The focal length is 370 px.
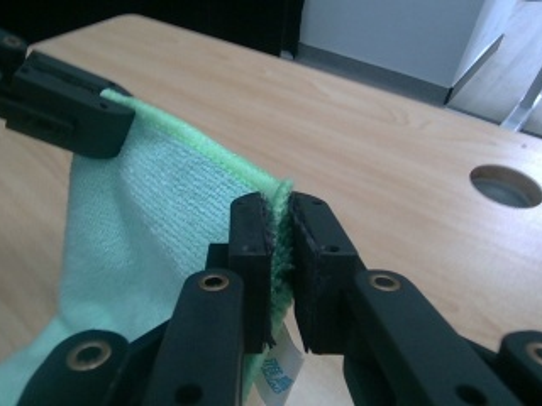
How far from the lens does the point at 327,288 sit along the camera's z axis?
0.08 meters

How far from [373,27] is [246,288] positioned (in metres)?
1.81

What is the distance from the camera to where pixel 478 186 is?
0.29m

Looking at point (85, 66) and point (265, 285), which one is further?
point (85, 66)

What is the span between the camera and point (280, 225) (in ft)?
0.32

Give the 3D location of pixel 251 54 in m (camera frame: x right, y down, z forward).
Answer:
(-0.025, -0.182, 0.451)

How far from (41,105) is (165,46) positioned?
1.262 feet

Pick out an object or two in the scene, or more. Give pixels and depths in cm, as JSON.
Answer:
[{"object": "small white label", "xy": [280, 371], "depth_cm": 9.3}, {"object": "cloth", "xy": [158, 210], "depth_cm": 11.8}]

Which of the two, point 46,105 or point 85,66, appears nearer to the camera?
point 46,105

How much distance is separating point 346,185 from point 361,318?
224 millimetres

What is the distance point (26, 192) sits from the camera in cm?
26.6

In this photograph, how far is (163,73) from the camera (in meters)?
0.41

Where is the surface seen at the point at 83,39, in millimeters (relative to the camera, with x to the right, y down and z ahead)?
(-253, -221, 478)

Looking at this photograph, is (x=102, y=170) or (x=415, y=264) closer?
(x=102, y=170)

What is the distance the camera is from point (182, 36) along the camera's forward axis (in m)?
0.49

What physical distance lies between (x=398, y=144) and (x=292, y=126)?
94 millimetres

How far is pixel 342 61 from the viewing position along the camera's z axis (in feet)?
5.91

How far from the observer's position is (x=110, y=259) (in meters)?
0.15
